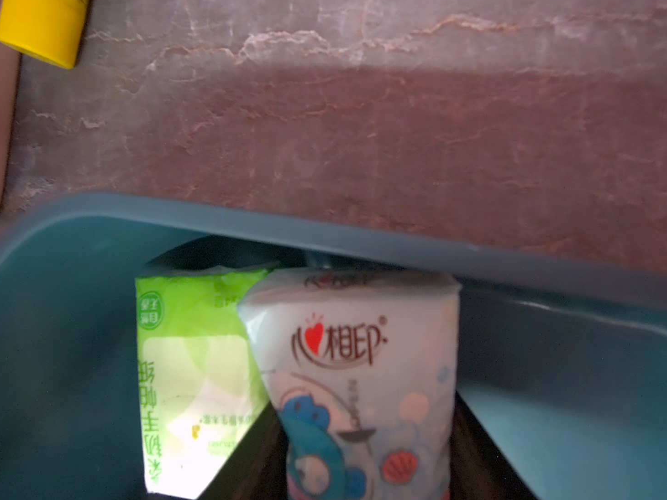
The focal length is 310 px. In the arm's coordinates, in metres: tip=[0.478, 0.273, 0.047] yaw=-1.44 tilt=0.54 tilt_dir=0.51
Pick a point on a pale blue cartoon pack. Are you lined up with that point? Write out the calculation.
Pale blue cartoon pack: pixel (355, 367)
Going straight down, the gripper lands at: (363, 407)
Error right in the image ≈ 0.005 m (measured in the arm's xy plane; from this camera angle, the point appears left of the landing spot)
Error up in the image ≈ 0.022 m
Image right, in the arm's axes = (cos(yaw), sin(yaw)) = (cos(-1.44), sin(-1.44)) = (0.130, -0.991)
Image up, in the arm's axes = (-sin(yaw), cos(yaw)) = (0.991, 0.130)
Move = error right · image right + error up · image up = 0.005 · (0.130, -0.991) + 0.022 · (0.991, 0.130) = (0.022, -0.002) m
Target = tip + move = (0.478, 0.273) + (0.022, -0.002) = (0.500, 0.271) m
Distance to move = √(0.022² + (-0.002)²) = 0.022 m
Lined up (within 0.02 m)? 0.022 ≥ 0.02, so no
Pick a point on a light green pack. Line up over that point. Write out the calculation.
Light green pack: pixel (185, 367)
Going straight down, the gripper lands at: (363, 407)
Error right in the image ≈ -0.059 m
Error up in the image ≈ 0.008 m
Image right, in the arm's axes = (cos(yaw), sin(yaw)) = (cos(-1.44), sin(-1.44)) = (0.130, -0.991)
Image up, in the arm's axes = (-sin(yaw), cos(yaw)) = (0.991, 0.130)
Move = error right · image right + error up · image up = -0.059 · (0.130, -0.991) + 0.008 · (0.991, 0.130) = (0.000, 0.060) m
Target = tip + move = (0.478, 0.273) + (0.000, 0.060) = (0.478, 0.333) m
Distance to move = √(0.000² + 0.060²) = 0.060 m
Lined up before moving (within 0.02 m)? 0.060 ≥ 0.02, so no
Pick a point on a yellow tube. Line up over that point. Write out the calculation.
Yellow tube: pixel (43, 11)
Going straight down, the gripper lands at: (363, 407)
Error right in the image ≈ -0.146 m
Error up in the image ≈ 0.141 m
Image right, in the arm's axes = (cos(yaw), sin(yaw)) = (cos(-1.44), sin(-1.44)) = (0.130, -0.991)
Image up, in the arm's axes = (-sin(yaw), cos(yaw)) = (0.991, 0.130)
Move = error right · image right + error up · image up = -0.146 · (0.130, -0.991) + 0.141 · (0.991, 0.130) = (0.121, 0.163) m
Target = tip + move = (0.478, 0.273) + (0.121, 0.163) = (0.599, 0.436) m
Distance to move = √(0.121² + 0.163²) = 0.203 m
Lined up before moving (within 0.02 m)? 0.203 ≥ 0.02, so no
